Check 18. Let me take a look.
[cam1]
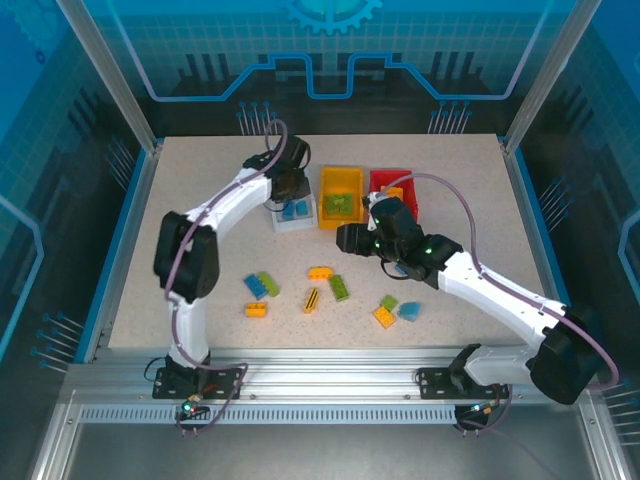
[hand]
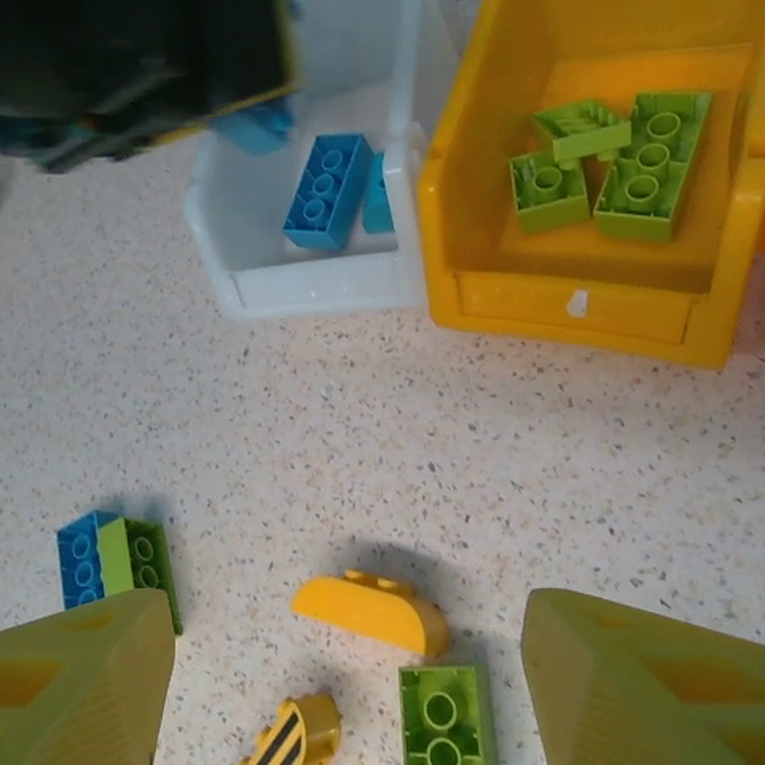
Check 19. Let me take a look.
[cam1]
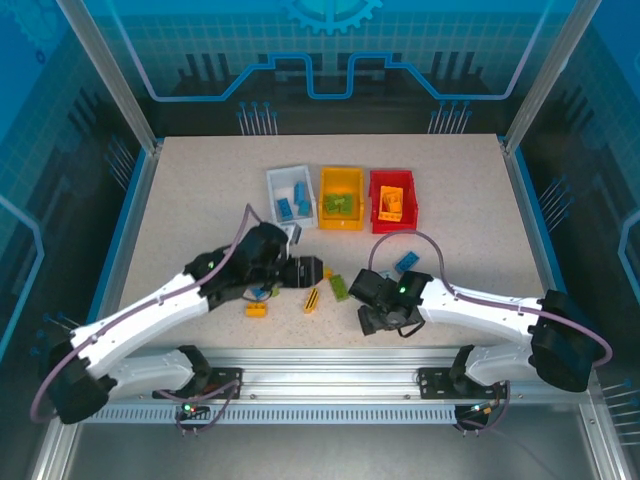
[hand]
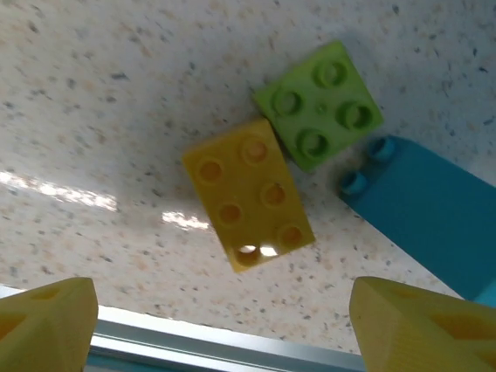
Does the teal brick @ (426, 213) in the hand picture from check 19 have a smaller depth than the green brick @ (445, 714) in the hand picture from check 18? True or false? True.
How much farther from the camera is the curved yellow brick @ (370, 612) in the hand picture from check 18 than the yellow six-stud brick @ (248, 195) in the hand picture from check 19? 13.8 cm.
